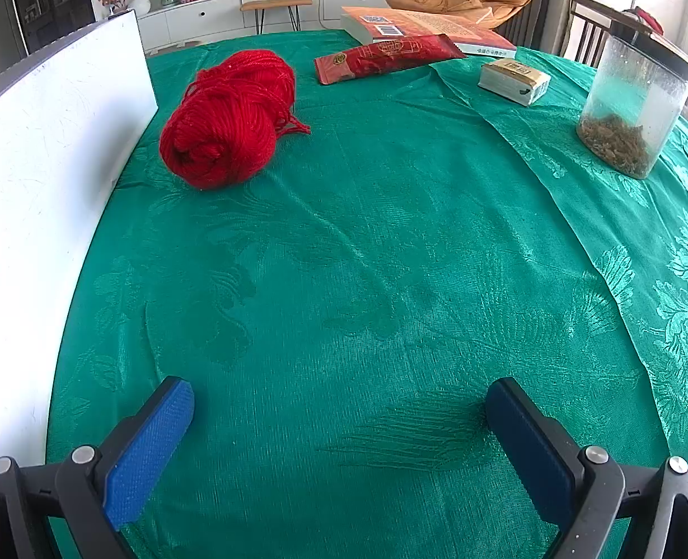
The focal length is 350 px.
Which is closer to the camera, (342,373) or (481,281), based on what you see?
(342,373)

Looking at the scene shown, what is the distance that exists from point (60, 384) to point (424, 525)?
148mm

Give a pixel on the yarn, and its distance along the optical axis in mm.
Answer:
[227,121], 138 mm

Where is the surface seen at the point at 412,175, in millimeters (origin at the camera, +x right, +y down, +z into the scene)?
(37, -56, 178)

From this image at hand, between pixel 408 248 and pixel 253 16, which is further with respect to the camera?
pixel 253 16

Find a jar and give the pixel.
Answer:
(633, 107)

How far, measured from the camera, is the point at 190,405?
0.101 metres

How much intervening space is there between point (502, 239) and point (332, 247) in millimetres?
81

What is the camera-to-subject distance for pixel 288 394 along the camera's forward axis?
109mm

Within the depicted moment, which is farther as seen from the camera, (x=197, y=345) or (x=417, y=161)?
(x=417, y=161)

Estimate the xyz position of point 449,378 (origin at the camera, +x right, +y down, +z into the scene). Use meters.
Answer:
(0.037, 0.034, 0.113)

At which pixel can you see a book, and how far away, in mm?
(423, 26), 334 mm

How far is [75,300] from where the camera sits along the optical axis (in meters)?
0.127

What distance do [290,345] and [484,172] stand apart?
0.484ft

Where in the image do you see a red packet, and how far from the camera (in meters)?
(387, 56), 0.246 meters

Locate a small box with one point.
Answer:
[514, 80]

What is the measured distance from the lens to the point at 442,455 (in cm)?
9.7

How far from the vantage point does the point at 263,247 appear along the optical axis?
147 mm

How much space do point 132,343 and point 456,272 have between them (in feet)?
0.447

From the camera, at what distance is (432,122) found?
8.49 inches

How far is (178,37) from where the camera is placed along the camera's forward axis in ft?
6.165

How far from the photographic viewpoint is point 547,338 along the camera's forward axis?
12.1cm
